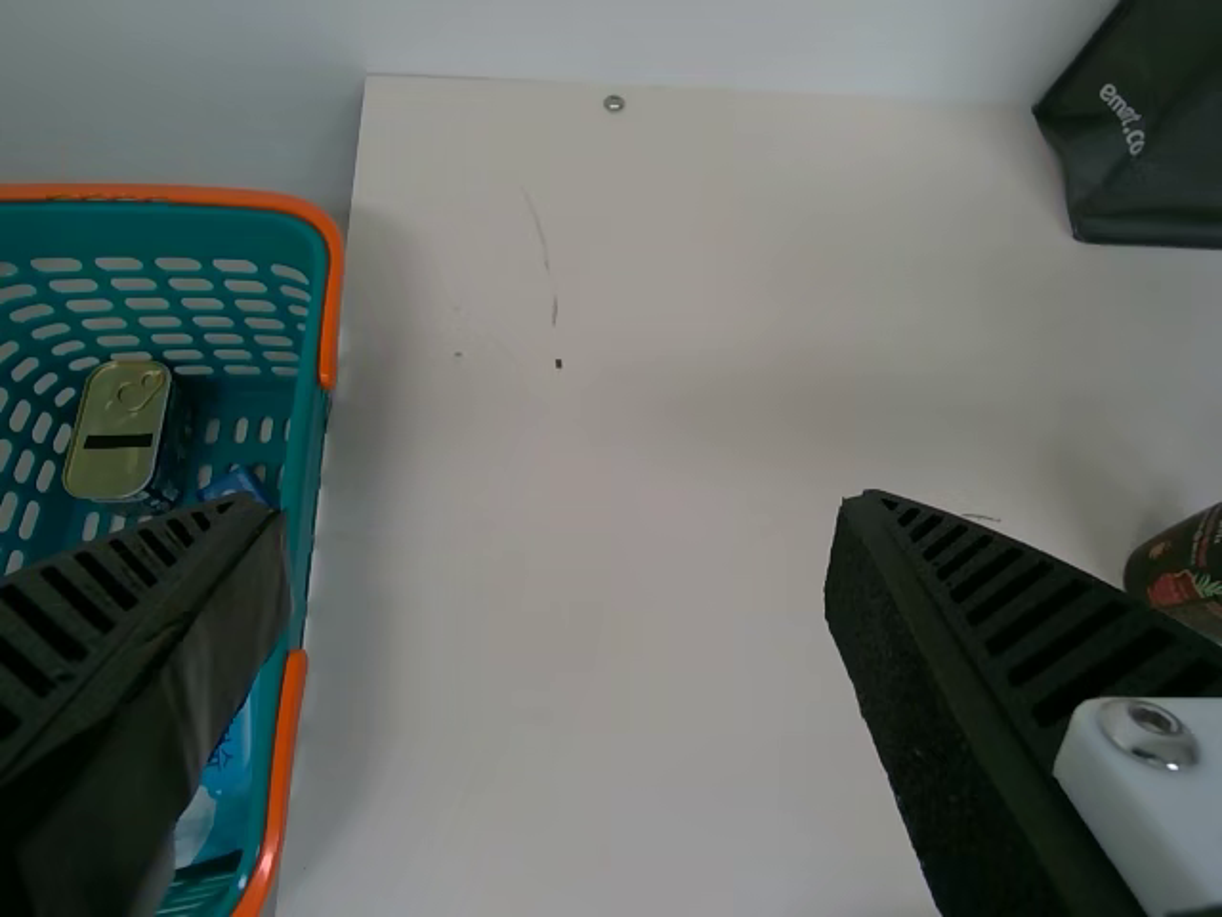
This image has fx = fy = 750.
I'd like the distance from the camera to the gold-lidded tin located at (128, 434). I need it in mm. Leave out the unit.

486

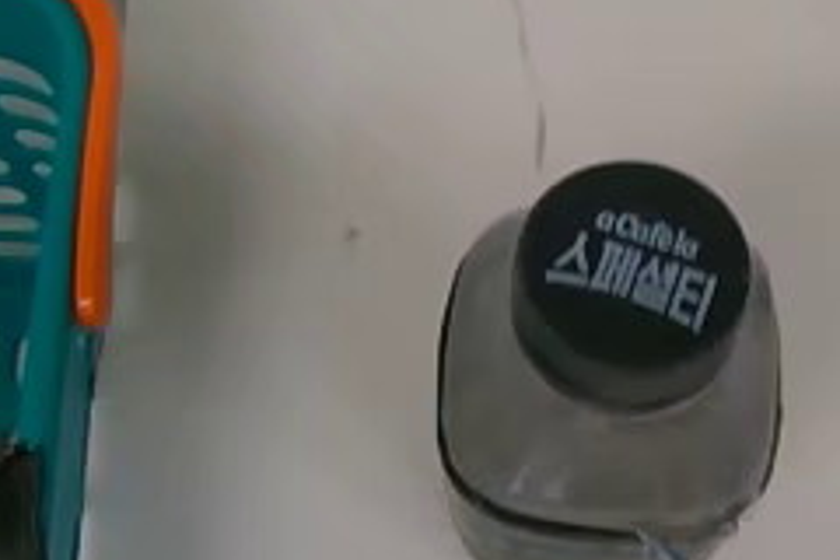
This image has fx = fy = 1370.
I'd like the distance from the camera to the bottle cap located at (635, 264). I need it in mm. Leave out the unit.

222

